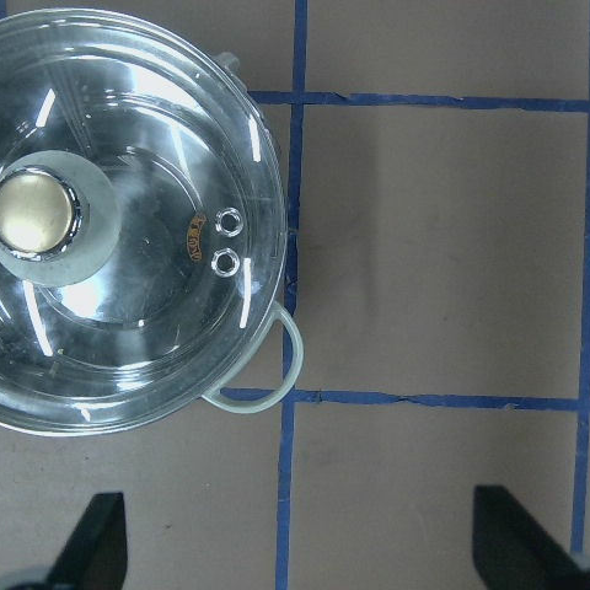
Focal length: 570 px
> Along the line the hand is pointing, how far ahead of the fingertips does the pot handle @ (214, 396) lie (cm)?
Ignoring sideways offset, the pot handle @ (214, 396) is ahead of the fingertips along the approach axis by 18.0 cm.
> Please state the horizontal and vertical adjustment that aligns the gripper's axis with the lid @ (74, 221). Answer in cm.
The alignment correction needed for the lid @ (74, 221) in the tool frame is 9.4 cm left and 7.9 cm up.
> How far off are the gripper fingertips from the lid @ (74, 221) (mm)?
The gap from the gripper tips to the lid @ (74, 221) is around 166 mm.
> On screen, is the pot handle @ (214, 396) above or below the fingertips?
In the image, the pot handle @ (214, 396) is above the fingertips.
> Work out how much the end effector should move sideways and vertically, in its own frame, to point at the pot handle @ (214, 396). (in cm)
To center the pot handle @ (214, 396) on the tool axis, the gripper moves 3.6 cm left and 2.3 cm down.
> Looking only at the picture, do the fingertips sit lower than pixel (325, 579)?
No.
